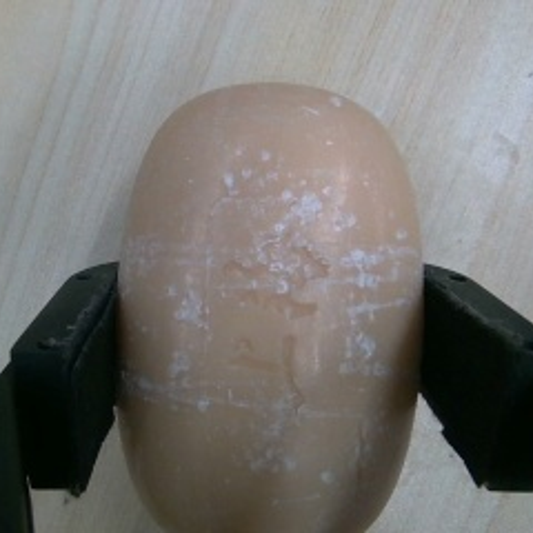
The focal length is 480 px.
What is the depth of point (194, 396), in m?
0.07
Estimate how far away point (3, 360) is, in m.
0.13
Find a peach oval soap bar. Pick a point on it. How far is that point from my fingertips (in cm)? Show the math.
Where the fingertips would meet: pixel (263, 298), depth: about 11.4 cm
Peach oval soap bar: pixel (269, 340), depth: about 7.3 cm
Forward = object depth - fingertip depth = 7.3 - 11.4 = -4.1 cm
Right of the fingertips: about -0.2 cm
Down from the fingertips: about 0.4 cm
Distance = sqrt(forward^2 + right^2 + down^2) = sqrt((-4.1)^2 + (-0.2)^2 + 0.4^2) = 4.1 cm
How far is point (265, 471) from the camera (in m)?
0.07
